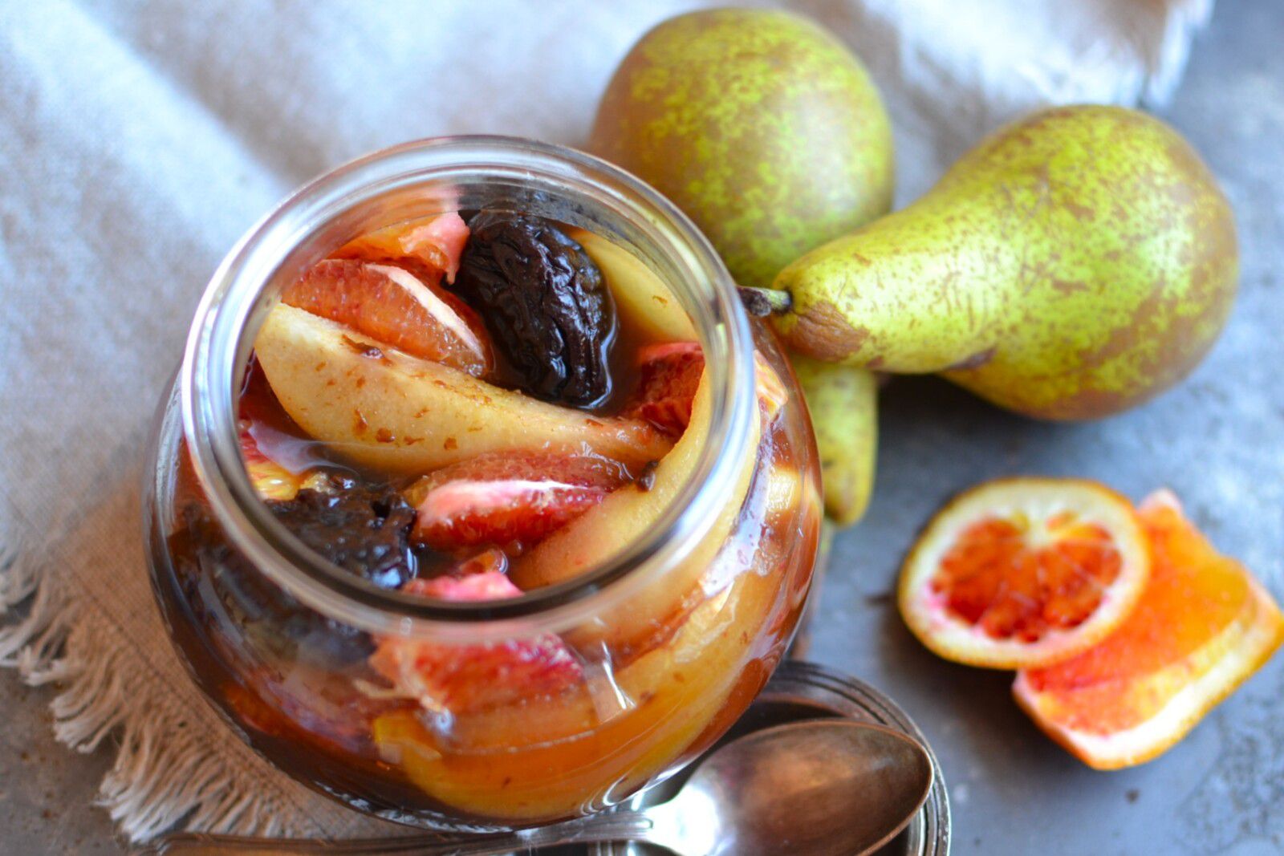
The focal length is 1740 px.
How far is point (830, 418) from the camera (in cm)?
38.8
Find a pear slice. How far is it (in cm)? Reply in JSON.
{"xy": [420, 404], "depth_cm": 30.5}
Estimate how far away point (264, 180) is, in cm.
41.4
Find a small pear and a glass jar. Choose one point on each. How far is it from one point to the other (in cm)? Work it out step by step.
Small pear: pixel (1035, 271), depth ≈ 37.6 cm
Glass jar: pixel (616, 615), depth ≈ 28.7 cm
Difference across the image ≈ 11.0 cm
Depth difference = 37.6 − 28.7 = 8.9 cm
Distance = √(difference across the image² + depth difference²) = √(11.0² + 8.9²) = 14.1 cm
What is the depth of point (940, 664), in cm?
39.6
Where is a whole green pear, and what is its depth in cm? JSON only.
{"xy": [765, 175], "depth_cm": 37.5}
